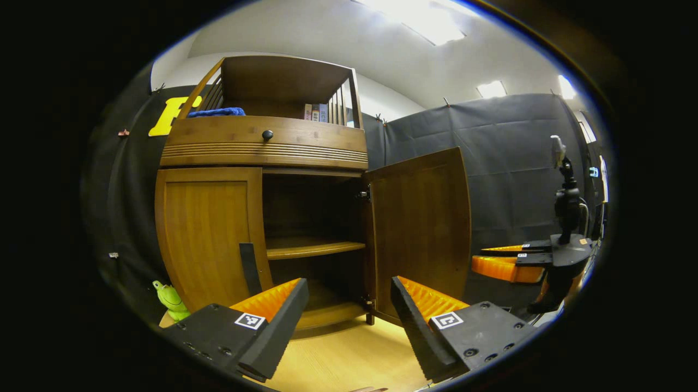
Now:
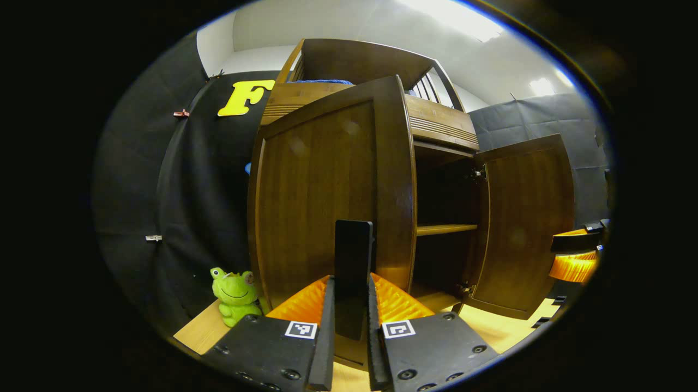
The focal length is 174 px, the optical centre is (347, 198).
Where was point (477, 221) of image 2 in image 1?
[365, 240]
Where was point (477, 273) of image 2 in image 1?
[374, 288]
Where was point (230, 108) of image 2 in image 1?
[159, 127]
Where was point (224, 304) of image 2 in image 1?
[170, 310]
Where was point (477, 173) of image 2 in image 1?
[363, 193]
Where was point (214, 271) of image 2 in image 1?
[155, 283]
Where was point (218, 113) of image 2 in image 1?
[149, 133]
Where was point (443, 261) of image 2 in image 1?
[346, 273]
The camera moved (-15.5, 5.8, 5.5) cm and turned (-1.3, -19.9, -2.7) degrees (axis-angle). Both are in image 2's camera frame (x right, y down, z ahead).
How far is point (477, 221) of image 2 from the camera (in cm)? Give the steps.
Same point in image 1: (365, 240)
Lens distortion: too large to triangulate
Depth ≈ 38.0 cm
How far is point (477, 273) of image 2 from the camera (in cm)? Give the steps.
Same point in image 1: (374, 288)
Lens distortion: too large to triangulate
Depth ≈ 34.7 cm
